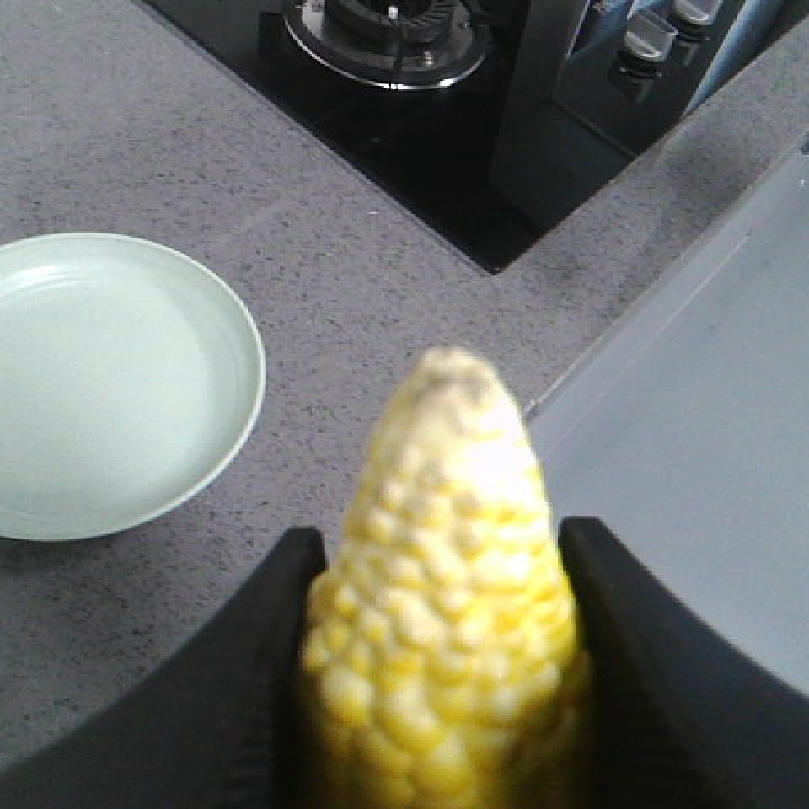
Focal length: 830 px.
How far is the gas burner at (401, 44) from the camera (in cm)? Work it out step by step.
Physical size ≈ 15.5 cm
Edges: (299, 44), (486, 44)
Size in the image = 486 − 299 = 187 px
Depth = focal length × physical size / size in the image = 830 × 15.5 / 187 = 68.8 cm
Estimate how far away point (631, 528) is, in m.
1.420
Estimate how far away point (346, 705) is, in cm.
9.0
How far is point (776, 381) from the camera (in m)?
1.670
